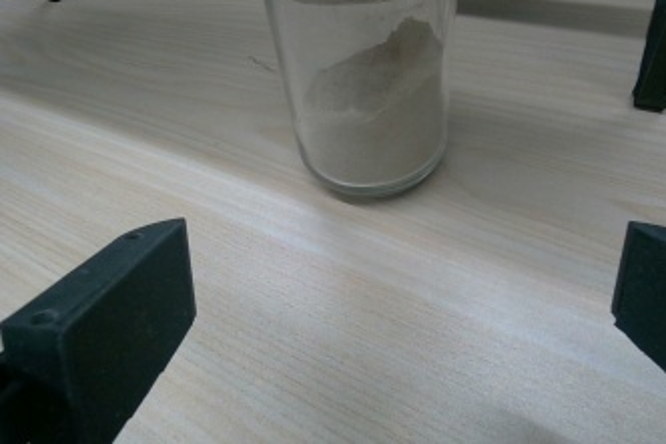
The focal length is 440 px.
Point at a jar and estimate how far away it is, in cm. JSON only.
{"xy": [360, 13], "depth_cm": 12.9}
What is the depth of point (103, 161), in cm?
20.7
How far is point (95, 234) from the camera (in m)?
0.175
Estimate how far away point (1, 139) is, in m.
0.226
